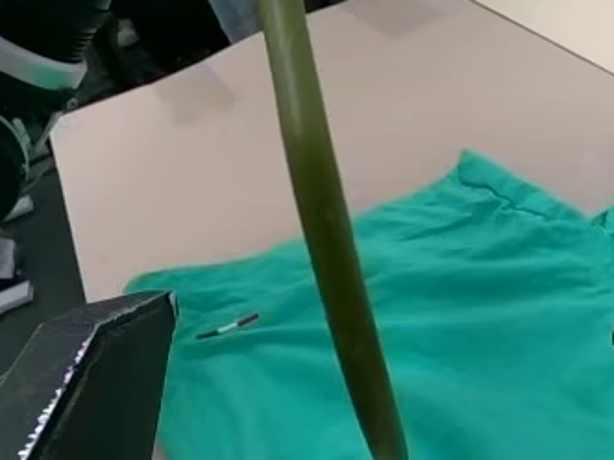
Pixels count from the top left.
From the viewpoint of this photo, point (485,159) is 43.9 centimeters away.
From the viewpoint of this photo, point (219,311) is 41.4 centimeters away.
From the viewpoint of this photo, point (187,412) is 35.3 centimeters away.
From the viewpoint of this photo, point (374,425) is 11.3 centimeters away.
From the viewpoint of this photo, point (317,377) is 35.6 centimeters away.
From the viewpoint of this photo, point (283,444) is 32.6 centimeters away.
